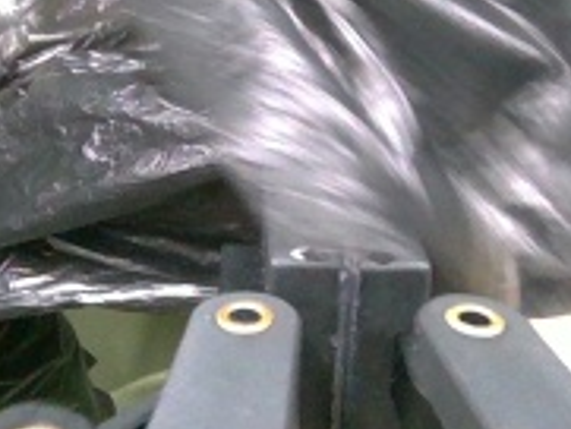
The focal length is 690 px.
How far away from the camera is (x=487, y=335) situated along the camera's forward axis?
0.231ft

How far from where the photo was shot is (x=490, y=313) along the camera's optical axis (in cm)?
7.4

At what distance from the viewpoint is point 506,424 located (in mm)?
59

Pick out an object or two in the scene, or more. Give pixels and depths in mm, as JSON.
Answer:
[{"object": "black bag", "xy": [465, 77], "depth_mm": 139}]

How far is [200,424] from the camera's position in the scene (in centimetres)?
5.7

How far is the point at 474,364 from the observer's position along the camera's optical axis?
0.217 ft

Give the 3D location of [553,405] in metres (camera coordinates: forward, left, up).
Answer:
(0.061, -0.023, -0.016)

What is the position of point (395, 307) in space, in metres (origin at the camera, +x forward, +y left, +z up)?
(0.081, -0.013, -0.010)

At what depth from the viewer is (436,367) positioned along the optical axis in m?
0.07

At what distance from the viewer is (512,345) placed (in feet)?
0.23

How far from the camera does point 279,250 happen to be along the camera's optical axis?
82 millimetres
